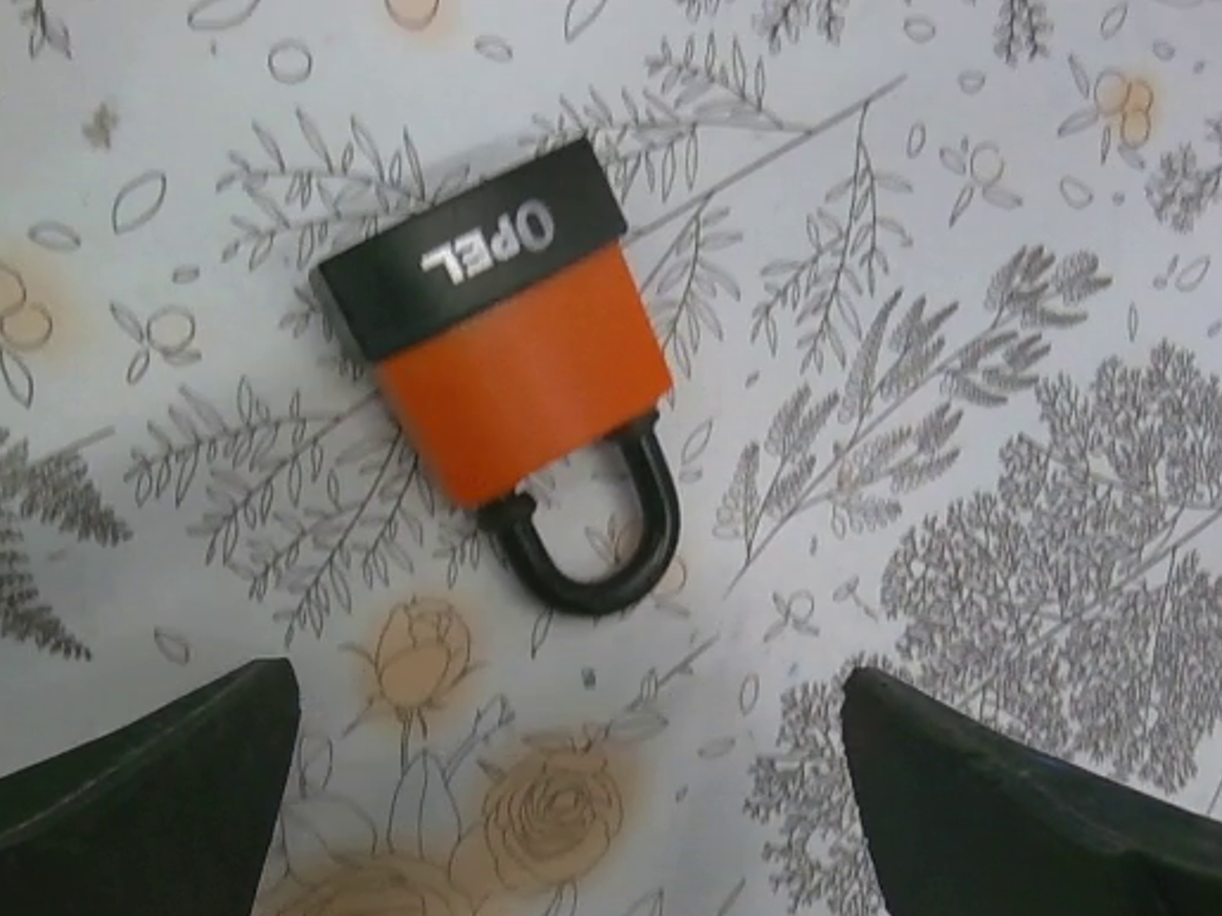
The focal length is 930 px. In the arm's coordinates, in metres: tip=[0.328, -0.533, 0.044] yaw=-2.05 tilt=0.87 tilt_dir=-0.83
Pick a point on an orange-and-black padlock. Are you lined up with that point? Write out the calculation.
Orange-and-black padlock: pixel (494, 312)
Going straight down, the gripper lands at: (529, 669)
Gap right in the picture ≈ -0.014 m
Gap up in the picture ≈ 0.057 m
Picture right, in the arm's axes = (cos(yaw), sin(yaw)) = (cos(-2.05), sin(-2.05)) = (-0.461, -0.887)
Picture up, in the arm's axes = (-sin(yaw), cos(yaw)) = (0.887, -0.461)
Move = gap right × picture right + gap up × picture up = -0.014 × (-0.461, -0.887) + 0.057 × (0.887, -0.461) = (0.057, -0.014) m
New position = tip + move = (0.328, -0.533) + (0.057, -0.014) = (0.385, -0.547) m
Distance to move = √(0.057² + (-0.014)²) = 0.059 m
Lined up (within 0.02 m)? 0.059 ≥ 0.02, so no
